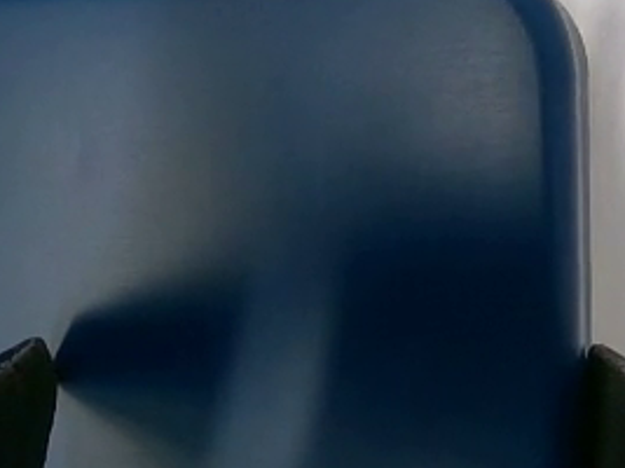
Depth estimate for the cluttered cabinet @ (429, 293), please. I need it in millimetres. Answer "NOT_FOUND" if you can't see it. NOT_FOUND
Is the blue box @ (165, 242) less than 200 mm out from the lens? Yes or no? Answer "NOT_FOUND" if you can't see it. yes
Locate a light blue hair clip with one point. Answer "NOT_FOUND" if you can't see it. NOT_FOUND
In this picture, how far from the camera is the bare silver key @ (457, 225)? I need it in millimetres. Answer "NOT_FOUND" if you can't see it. NOT_FOUND
